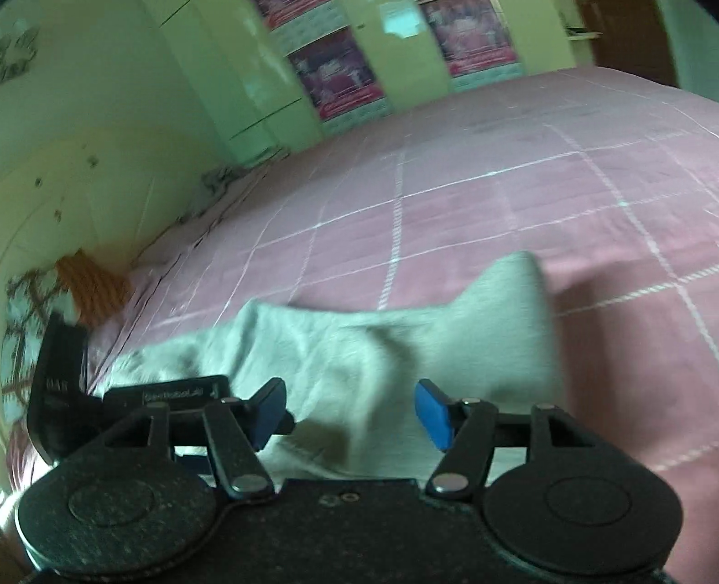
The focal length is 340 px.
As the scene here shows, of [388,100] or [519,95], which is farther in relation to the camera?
[388,100]

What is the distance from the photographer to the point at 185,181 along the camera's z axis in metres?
1.448

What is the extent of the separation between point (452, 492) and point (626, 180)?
45.7 cm

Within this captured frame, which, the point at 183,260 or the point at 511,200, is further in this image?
the point at 183,260

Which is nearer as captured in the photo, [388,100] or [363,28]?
[363,28]

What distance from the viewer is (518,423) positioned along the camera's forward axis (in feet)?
0.270

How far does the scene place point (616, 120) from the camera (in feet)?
1.409

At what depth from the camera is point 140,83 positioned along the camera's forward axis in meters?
1.223

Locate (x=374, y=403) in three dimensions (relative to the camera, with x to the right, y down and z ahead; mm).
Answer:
(12, 86, 255)

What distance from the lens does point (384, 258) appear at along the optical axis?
43.0 cm

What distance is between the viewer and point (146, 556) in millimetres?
31

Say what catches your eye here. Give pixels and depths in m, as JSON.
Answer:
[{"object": "orange cloth", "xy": [90, 283], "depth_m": 0.742}, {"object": "pants", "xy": [405, 342], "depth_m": 0.289}, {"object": "pink bedspread", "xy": [497, 188], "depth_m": 0.432}]

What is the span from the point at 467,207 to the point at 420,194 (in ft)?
0.333

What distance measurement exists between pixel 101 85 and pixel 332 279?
1579mm

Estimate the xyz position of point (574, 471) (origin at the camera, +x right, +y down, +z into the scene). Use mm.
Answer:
(45, 36, 52)

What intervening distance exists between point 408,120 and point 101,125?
125.7 cm

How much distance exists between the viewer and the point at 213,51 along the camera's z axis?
1.442 metres

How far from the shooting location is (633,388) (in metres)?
0.172
